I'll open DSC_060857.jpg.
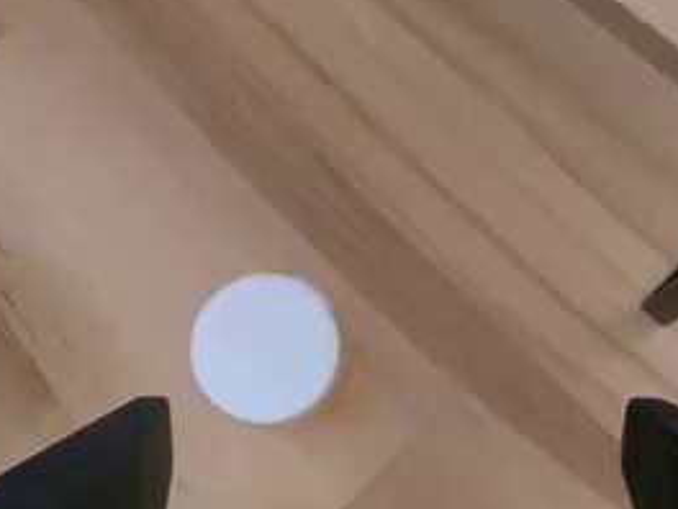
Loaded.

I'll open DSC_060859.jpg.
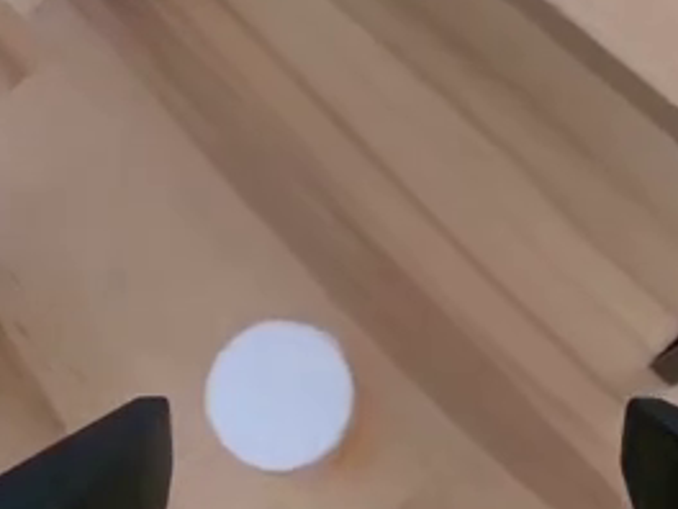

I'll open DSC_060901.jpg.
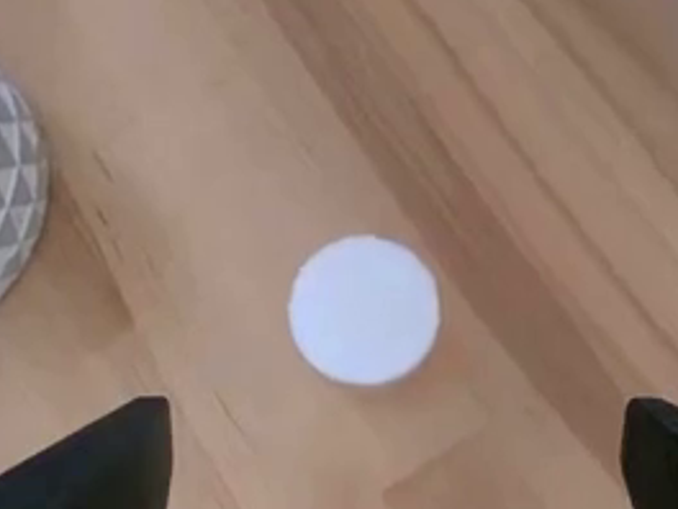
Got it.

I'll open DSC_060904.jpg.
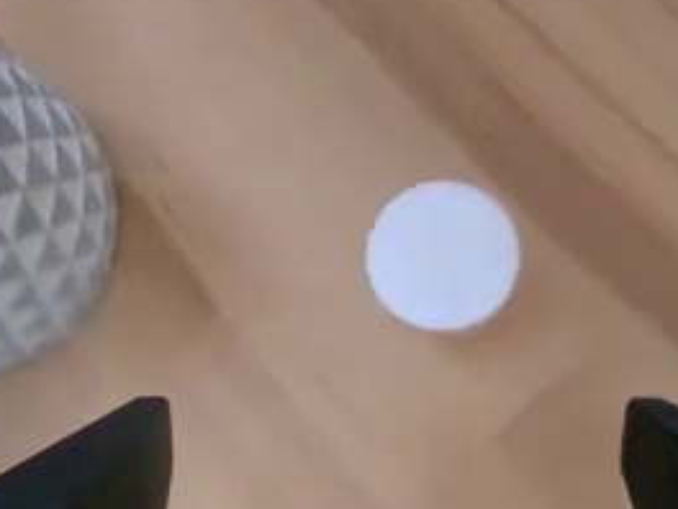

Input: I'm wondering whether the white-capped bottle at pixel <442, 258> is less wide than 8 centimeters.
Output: Yes.
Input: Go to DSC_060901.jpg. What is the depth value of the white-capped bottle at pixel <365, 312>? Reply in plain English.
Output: The distance between the camera and the white-capped bottle at pixel <365, 312> comes out to 24.8 centimeters.
